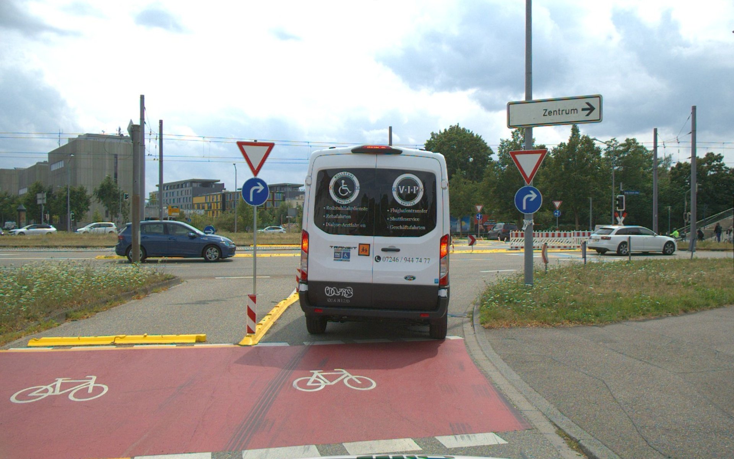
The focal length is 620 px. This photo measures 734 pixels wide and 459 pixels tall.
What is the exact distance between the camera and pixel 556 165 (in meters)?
69.2

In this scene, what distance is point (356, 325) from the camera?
9.59m

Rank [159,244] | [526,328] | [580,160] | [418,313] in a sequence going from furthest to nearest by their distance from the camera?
[580,160], [159,244], [526,328], [418,313]

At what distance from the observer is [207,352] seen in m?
7.53

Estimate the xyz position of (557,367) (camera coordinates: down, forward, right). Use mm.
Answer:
(1507, 6883, 2061)

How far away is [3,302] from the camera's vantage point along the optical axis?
909cm

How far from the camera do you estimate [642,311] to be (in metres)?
11.0

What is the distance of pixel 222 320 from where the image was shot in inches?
390

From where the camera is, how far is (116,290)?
1201 centimetres

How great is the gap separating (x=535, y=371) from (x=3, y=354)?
599 centimetres

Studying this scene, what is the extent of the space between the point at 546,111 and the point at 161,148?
39209 millimetres

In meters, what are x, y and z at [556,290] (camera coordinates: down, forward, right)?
(1.20, 11.95, 3.56)

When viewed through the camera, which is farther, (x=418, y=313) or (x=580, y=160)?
(x=580, y=160)

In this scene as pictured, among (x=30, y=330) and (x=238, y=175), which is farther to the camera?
(x=238, y=175)

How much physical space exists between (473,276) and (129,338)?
12.4 metres

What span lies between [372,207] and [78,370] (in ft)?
12.3

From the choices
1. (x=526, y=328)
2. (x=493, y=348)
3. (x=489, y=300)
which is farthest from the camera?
(x=489, y=300)

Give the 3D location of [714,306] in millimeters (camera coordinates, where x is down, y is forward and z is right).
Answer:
(1509, 12082, 6688)

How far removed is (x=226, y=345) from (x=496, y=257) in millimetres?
20727

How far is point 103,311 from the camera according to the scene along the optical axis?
10.5 meters

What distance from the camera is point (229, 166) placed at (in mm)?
13446

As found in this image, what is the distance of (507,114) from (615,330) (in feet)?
19.3

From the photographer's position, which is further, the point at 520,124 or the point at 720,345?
the point at 520,124
